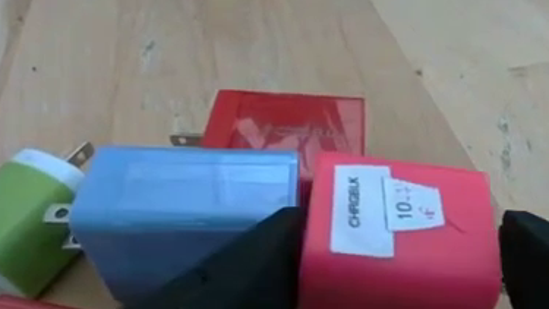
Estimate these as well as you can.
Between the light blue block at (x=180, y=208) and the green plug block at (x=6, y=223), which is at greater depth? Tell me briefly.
The green plug block, it's more distant.
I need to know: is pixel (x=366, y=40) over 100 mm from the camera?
Yep.
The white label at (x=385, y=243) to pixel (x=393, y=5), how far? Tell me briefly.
Just about 213 mm.
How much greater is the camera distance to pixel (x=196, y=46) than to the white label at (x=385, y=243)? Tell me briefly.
Close to 157 mm.
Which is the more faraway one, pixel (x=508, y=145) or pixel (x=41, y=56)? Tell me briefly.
That's pixel (x=41, y=56).
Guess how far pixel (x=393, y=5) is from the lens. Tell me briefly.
Looks like 270 mm.
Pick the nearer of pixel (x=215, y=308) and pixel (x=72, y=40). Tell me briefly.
It looks like pixel (x=215, y=308) is nearer.
